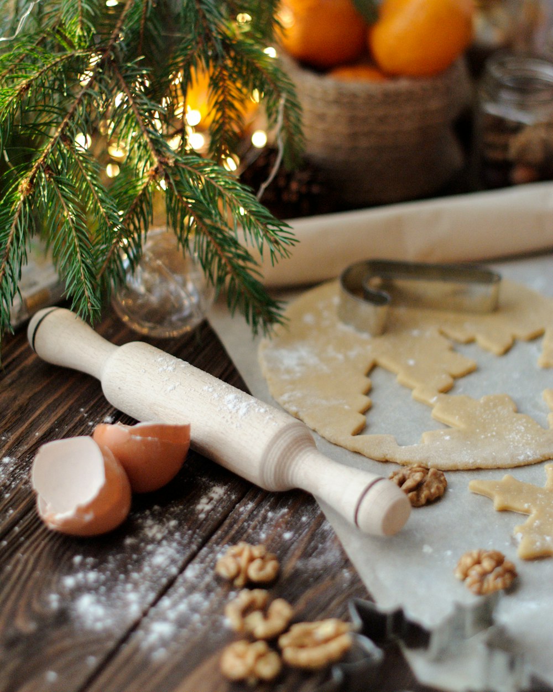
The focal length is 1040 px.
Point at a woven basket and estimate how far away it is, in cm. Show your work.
Pixel: (382, 133)
Edges: (303, 126), (457, 140)
Apparent size = sqrt((457 - 303)^2 + (140 - 126)^2) = 155 px
Real size ≈ 9.7 cm
Depth = focal length * real size / apparent size = 1040 * 9.7 / 155 = 65.1 cm
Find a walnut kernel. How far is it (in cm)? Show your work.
Pixel: (315, 643)
Edges: (282, 651), (350, 634)
Apparent size = sqrt((350 - 282)^2 + (651 - 634)^2) = 70 px
Real size ≈ 2.7 cm
Depth = focal length * real size / apparent size = 1040 * 2.7 / 70 = 40.1 cm
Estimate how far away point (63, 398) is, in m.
0.504
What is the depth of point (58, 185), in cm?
46.2
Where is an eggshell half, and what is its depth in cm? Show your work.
Pixel: (80, 487)
Edges: (41, 447), (118, 525)
Apparent size = sqrt((118 - 41)^2 + (525 - 447)^2) = 110 px
Real size ≈ 4.5 cm
Depth = focal length * real size / apparent size = 1040 * 4.5 / 110 = 42.5 cm
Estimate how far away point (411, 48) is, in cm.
61.8
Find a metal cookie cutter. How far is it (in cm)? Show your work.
Pixel: (412, 290)
Edges: (339, 297), (500, 282)
Apparent size = sqrt((500 - 339)^2 + (297 - 282)^2) = 162 px
Real size ≈ 8.8 cm
Depth = focal length * real size / apparent size = 1040 * 8.8 / 162 = 56.5 cm
